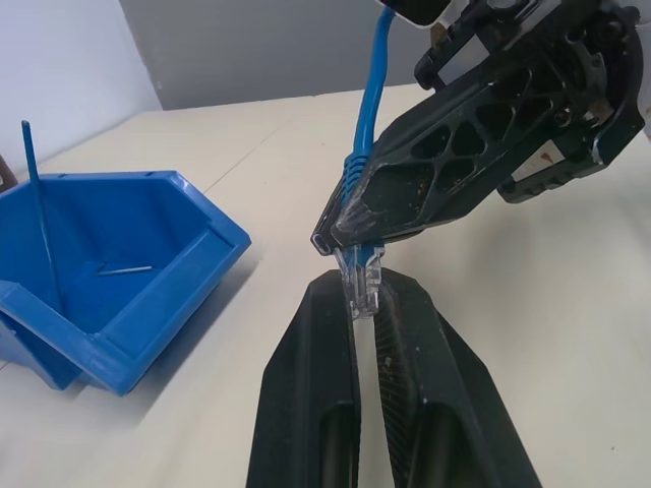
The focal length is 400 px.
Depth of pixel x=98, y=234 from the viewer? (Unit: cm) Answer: ~28.9 cm
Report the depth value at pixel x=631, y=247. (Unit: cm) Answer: ~22.0 cm
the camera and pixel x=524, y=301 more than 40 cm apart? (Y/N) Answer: N
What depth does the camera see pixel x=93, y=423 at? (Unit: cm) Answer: ~19.2 cm
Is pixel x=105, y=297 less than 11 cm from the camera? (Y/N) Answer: N
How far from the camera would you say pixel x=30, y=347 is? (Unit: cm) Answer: ~18.3 cm
